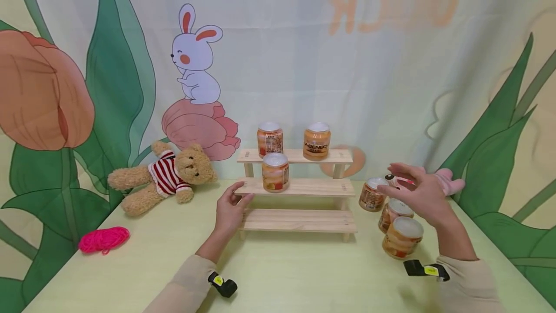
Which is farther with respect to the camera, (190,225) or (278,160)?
(190,225)

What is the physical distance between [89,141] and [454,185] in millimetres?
1026

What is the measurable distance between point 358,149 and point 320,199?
0.21m

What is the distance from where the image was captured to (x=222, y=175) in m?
0.79

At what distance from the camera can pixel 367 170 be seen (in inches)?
28.99

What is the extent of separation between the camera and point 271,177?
1.705 feet

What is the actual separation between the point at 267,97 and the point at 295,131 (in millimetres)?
138

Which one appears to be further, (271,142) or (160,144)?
(160,144)

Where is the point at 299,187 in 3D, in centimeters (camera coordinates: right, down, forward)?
(5.6, 8.7, 58.3)

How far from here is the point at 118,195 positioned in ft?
2.25

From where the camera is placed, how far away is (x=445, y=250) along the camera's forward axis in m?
0.37

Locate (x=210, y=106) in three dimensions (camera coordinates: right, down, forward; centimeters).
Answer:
(-18.7, -15.8, 62.6)

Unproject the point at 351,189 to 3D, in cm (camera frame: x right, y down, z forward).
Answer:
(18.4, 9.0, 56.0)

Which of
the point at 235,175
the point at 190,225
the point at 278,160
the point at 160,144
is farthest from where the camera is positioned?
the point at 235,175

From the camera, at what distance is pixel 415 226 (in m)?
0.48

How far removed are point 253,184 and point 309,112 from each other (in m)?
0.26

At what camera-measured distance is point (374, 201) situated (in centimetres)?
61.5

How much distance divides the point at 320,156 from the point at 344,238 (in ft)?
0.76

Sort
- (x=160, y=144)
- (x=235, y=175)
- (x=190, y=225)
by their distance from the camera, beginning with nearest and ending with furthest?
(x=190, y=225)
(x=160, y=144)
(x=235, y=175)

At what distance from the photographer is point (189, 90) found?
0.60 m

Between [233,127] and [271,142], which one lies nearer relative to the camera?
[271,142]

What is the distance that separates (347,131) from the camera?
65.2 centimetres

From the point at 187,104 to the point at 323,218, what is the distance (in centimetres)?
50.1
